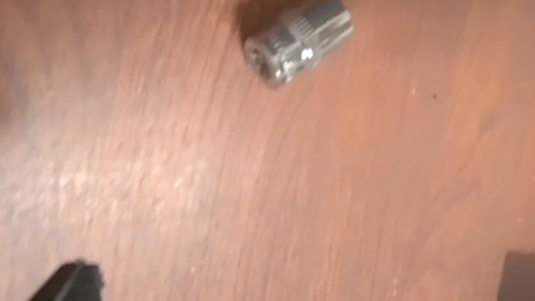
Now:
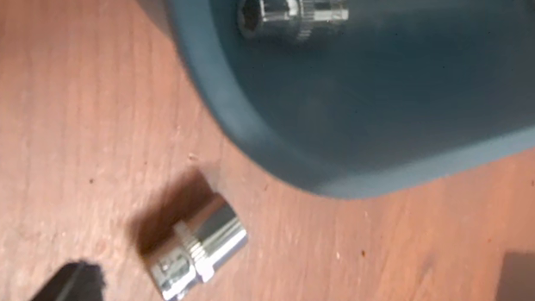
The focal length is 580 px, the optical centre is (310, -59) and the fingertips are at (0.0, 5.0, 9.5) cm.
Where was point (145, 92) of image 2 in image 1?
out of view
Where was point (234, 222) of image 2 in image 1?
[343, 16]
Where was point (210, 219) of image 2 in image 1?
[316, 10]
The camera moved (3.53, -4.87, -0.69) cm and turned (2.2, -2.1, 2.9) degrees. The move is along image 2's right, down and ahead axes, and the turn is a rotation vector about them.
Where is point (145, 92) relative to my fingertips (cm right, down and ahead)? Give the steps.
In image 1: out of view, so can't triangulate
Estimated depth ≈ 15.3 cm
Right of the camera ≈ -4.4 cm
Down from the camera ≈ 3.7 cm
Offset = (right, down, depth) - fingertips = (-4.4, 3.7, 15.3) - (0.0, 5.0, 9.5) = (-4.4, -1.3, 5.8) cm
Between the fingers? no
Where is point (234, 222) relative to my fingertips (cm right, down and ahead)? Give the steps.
In image 1: (343, 16)
Lens distortion: small
With the camera's turn undone = (343, 16) rotated by (-2.2, 2.1, -2.9) degrees = (369, 37)
Disparity in y = 37 - 222 = -185 px
Pixels from centre = 37 - (-59) = 96 px
Depth = (focal length × move down - pixels from centre × move ahead) / disparity = (580 × (-4.87) - 96 × (-0.69)) / (-185) = (-2824.6 - (-66.24)) / (-185) = -2758.36 / (-185) = 14.9 cm
Right of the camera ≈ -1.9 cm
Down from the camera ≈ 6.8 cm
Offset = (right, down, depth) - fingertips = (-1.9, 6.8, 14.9) - (0.0, 5.0, 9.5) = (-1.9, 1.8, 5.4) cm
Between the fingers? no
